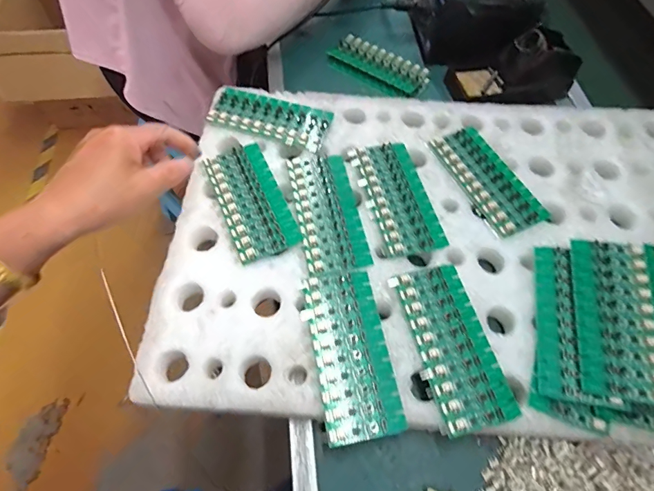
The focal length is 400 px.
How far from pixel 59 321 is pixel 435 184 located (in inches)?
47.93

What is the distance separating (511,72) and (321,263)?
0.37m

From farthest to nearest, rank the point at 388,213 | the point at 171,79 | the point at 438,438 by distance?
1. the point at 171,79
2. the point at 388,213
3. the point at 438,438

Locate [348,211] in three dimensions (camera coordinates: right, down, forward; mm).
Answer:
(22, -34, 410)

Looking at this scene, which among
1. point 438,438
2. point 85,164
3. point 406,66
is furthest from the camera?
point 406,66

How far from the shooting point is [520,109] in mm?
486

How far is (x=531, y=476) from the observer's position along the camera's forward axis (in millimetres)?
312

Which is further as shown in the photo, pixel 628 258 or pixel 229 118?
pixel 229 118

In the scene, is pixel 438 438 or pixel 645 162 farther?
pixel 645 162

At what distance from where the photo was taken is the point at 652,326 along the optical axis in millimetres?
321

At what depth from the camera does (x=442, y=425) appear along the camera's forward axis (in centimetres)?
31.0

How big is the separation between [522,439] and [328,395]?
0.546 feet

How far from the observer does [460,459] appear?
32.9 centimetres

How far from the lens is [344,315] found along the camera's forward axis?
35.0cm

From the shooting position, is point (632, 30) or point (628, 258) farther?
point (632, 30)

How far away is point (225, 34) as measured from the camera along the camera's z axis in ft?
1.59

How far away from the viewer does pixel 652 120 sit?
0.47 m

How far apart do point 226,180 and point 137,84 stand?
443mm

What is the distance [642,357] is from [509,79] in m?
0.36

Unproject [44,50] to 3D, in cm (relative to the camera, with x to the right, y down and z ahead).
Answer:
(-86.8, -59.8, 122.6)

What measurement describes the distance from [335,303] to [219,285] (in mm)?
109

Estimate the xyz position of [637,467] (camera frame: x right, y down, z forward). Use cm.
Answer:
(24.5, 17.5, 31.5)

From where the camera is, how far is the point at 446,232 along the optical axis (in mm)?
401
